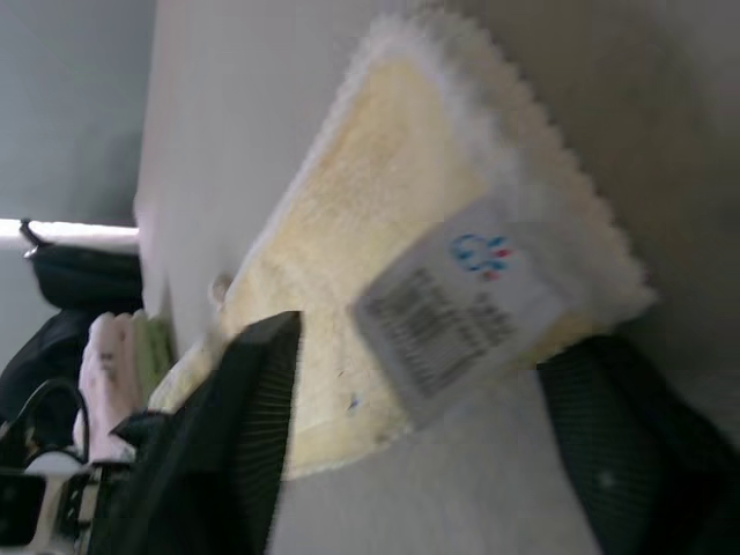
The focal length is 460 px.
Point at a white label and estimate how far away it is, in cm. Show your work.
Location: (464, 303)
Endpoints: (408, 250), (496, 372)
Size in pixels = √((496 - 408)² + (372 - 250)²) = 150 px
Actual size ≈ 3.0 cm
Distance = focal length · actual size / size in pixels = 460 · 3.0 / 150 = 9.2 cm
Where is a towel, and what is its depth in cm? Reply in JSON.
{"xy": [365, 176], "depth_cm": 14.0}
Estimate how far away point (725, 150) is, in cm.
7.2
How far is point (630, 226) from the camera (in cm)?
8.0
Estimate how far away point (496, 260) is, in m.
0.08
